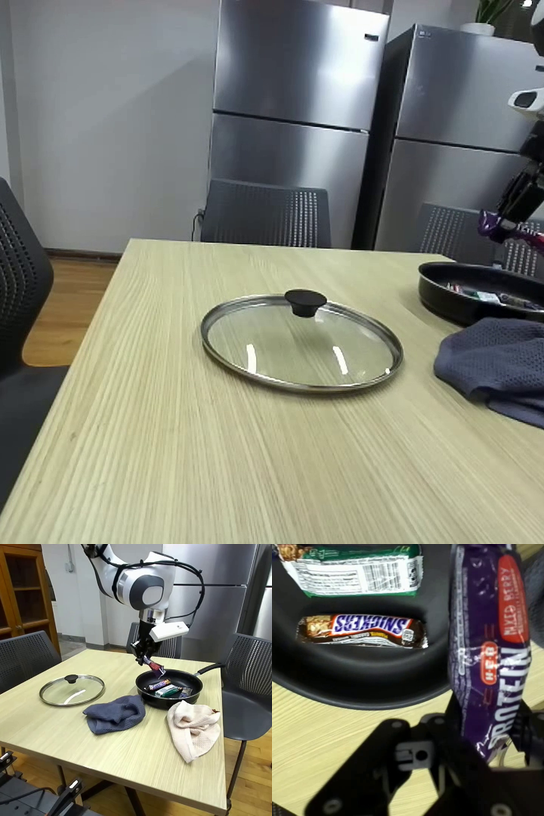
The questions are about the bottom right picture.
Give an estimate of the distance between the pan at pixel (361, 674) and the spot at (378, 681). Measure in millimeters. 23 mm
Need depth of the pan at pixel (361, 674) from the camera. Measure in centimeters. About 34.3 cm.
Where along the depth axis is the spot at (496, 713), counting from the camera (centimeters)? Roughly 12.2 cm.
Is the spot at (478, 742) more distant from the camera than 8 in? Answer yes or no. No
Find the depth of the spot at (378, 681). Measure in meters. I'd estimate 0.340 m.
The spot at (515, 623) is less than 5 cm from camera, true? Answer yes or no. No
